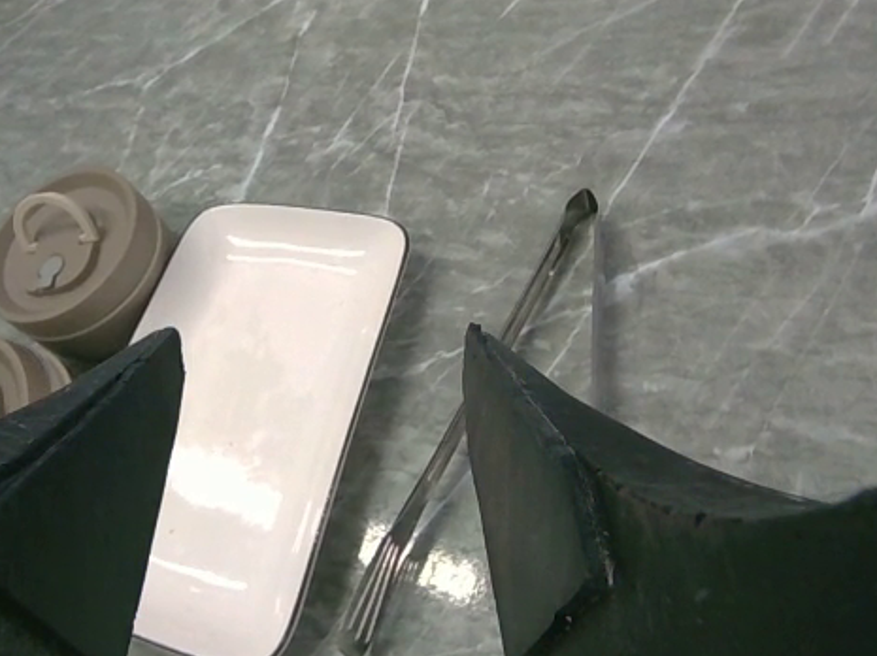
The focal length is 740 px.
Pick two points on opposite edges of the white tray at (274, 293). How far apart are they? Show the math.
Real span ≈ 25.0 cm
Edges: (164, 647), (296, 208)
Span in pixels = √((296 - 164)² + (647 - 208)²) = 458 px
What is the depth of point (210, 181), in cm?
54.9
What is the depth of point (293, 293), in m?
0.449
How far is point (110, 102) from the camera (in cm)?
64.0
